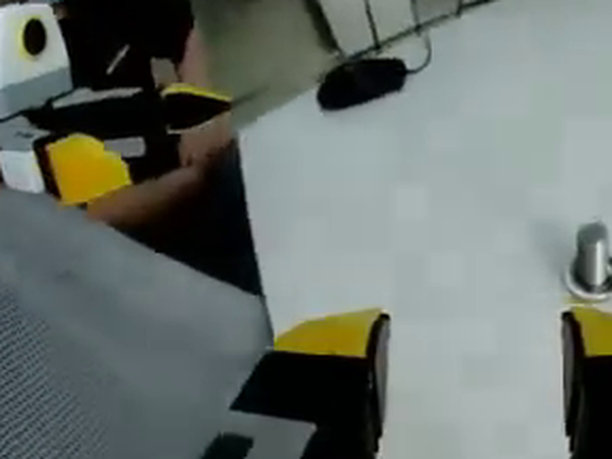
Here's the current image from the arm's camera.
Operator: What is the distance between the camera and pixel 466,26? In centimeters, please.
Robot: Approximately 50.7 cm
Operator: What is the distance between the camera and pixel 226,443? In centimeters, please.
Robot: Approximately 7.4 cm
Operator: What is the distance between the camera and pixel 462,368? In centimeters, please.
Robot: Approximately 27.7 cm
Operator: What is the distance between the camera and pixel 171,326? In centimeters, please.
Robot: Approximately 31.5 cm
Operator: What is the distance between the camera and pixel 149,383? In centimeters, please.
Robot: Approximately 27.4 cm
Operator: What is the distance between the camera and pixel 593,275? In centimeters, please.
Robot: Approximately 23.2 cm
